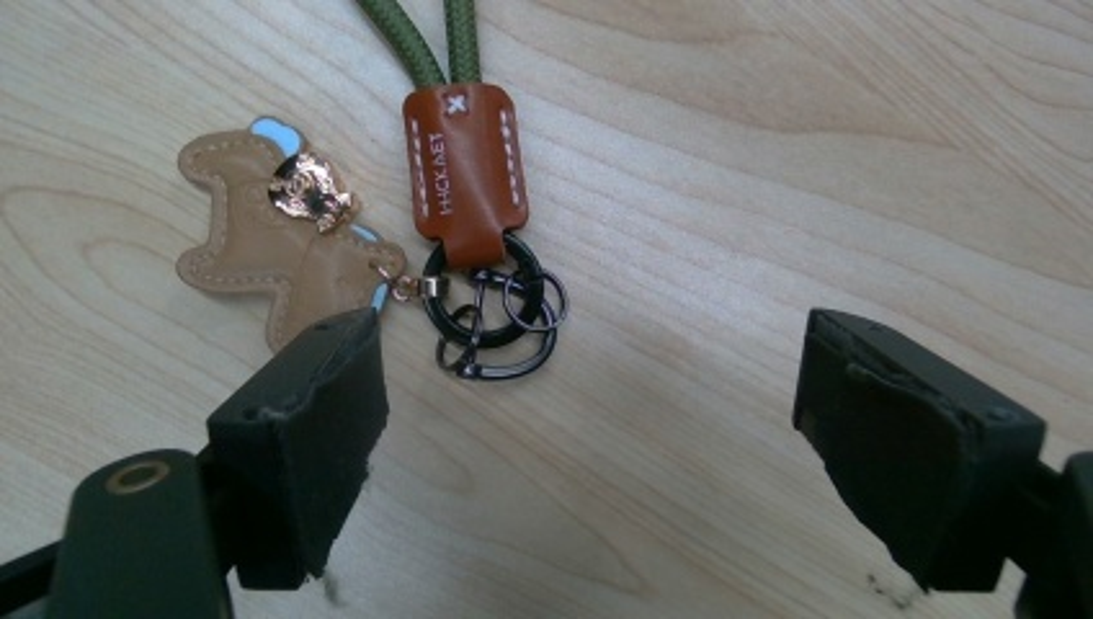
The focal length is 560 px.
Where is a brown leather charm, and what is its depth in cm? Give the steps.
Position in the image: (460, 114)
Endpoints: (453, 87), (479, 266)
Span in the image = sqrt((479 - 453)^2 + (266 - 87)^2) = 181 px
Actual span: about 3.9 cm
Depth = focal length * actual span / span in the image = 560 * 3.9 / 181 = 12.1 cm
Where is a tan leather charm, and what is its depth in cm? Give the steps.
Position in the image: (266, 254)
Endpoints: (207, 290), (331, 177)
Span in the image = sqrt((331 - 207)^2 + (290 - 177)^2) = 168 px
Actual span: about 3.7 cm
Depth = focal length * actual span / span in the image = 560 * 3.7 / 168 = 12.3 cm
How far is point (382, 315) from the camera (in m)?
0.131
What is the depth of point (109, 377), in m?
0.127
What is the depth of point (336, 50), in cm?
13.2
